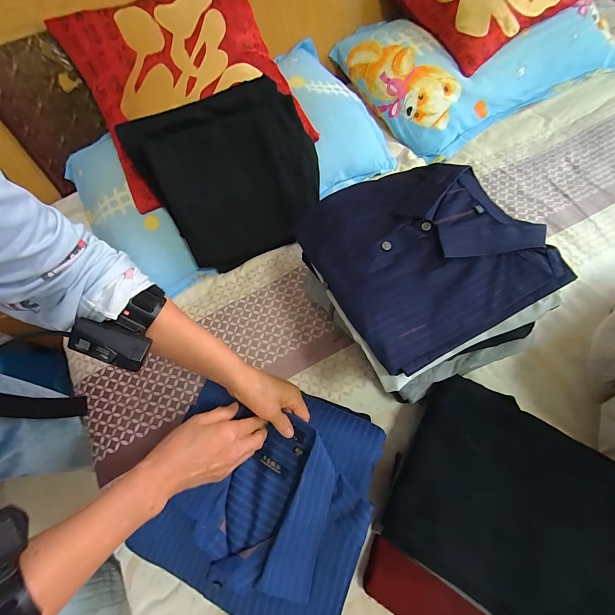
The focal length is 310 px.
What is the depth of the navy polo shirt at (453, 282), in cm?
40.3
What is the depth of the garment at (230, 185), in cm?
59.9
